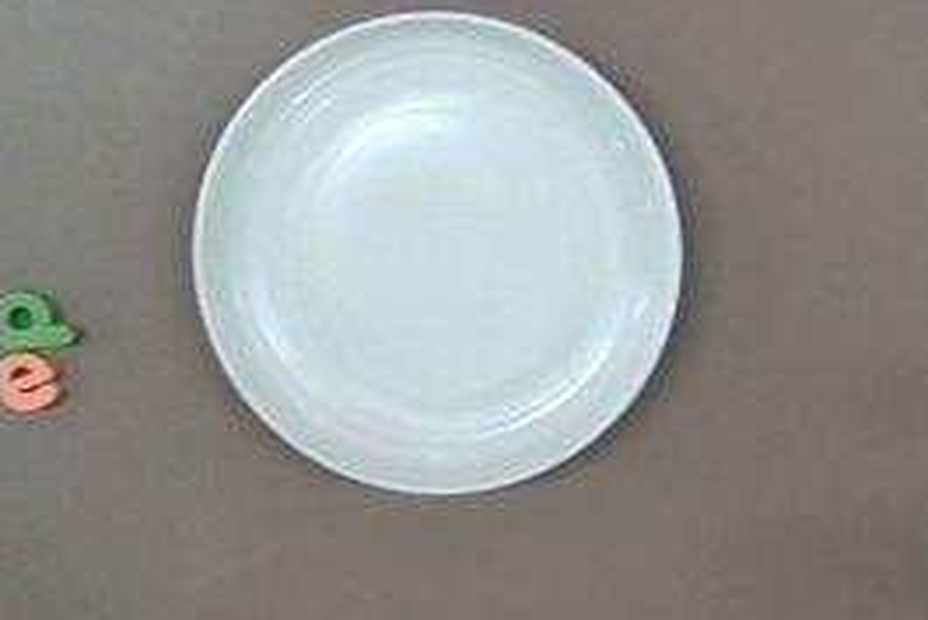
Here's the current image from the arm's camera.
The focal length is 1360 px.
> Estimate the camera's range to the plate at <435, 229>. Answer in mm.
574
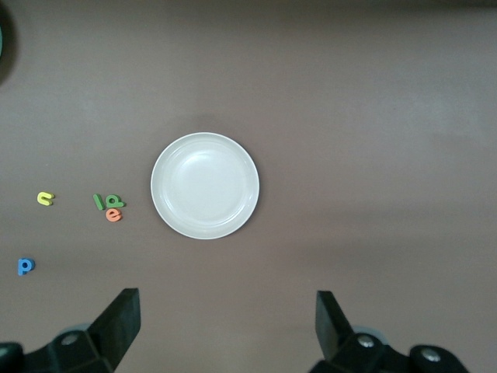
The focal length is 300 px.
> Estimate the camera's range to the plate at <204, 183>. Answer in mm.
573
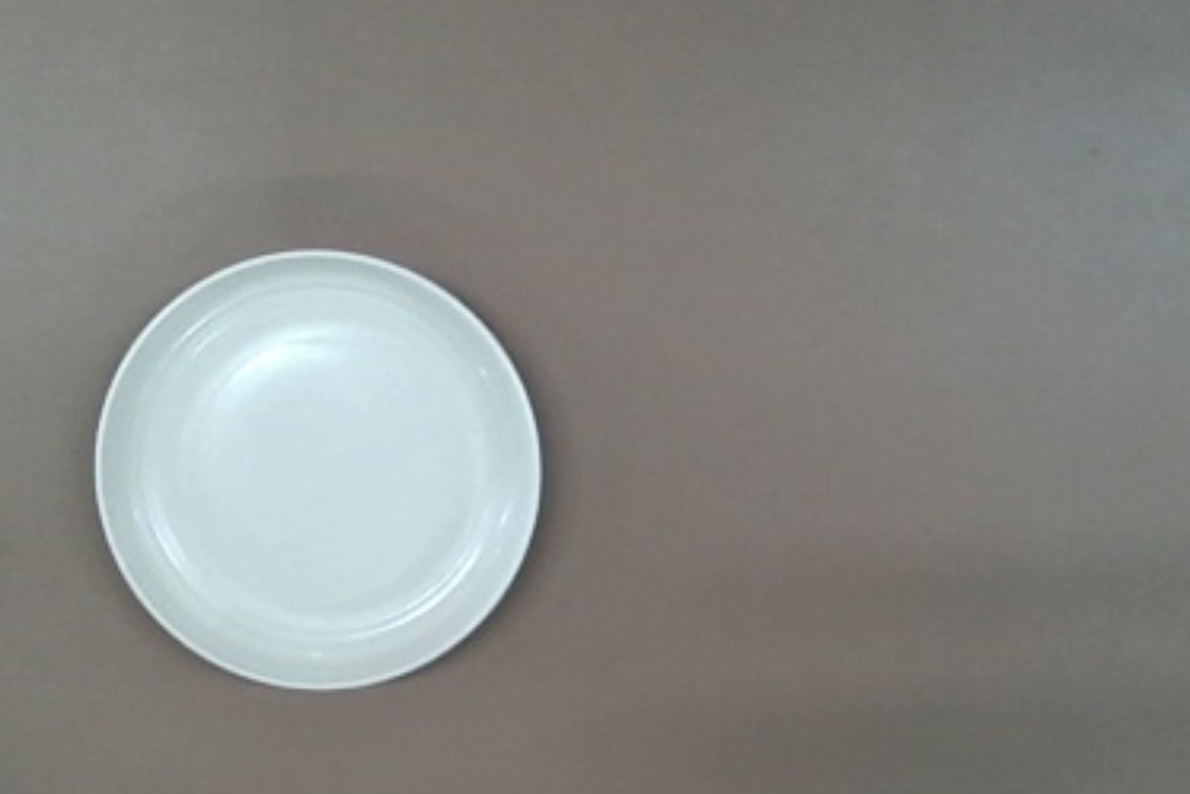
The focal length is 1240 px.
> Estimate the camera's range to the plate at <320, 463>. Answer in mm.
574
